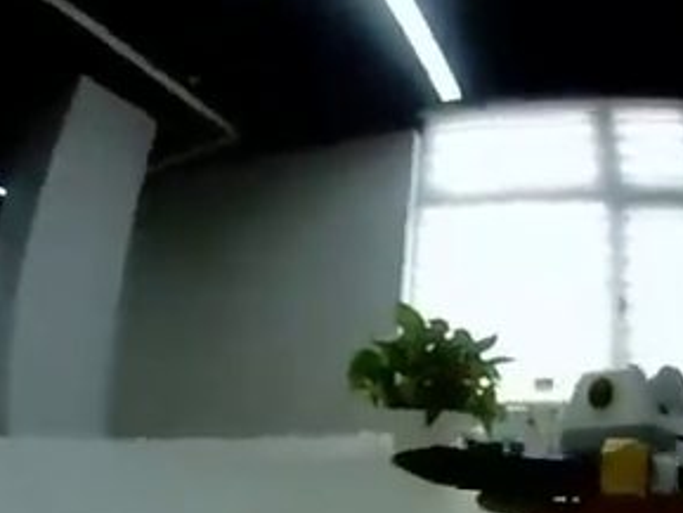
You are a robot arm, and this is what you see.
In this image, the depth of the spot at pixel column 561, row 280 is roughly 2.48 m.
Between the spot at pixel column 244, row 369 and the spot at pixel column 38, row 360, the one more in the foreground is the spot at pixel column 38, row 360.
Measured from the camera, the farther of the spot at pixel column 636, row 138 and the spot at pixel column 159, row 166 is the spot at pixel column 159, row 166.
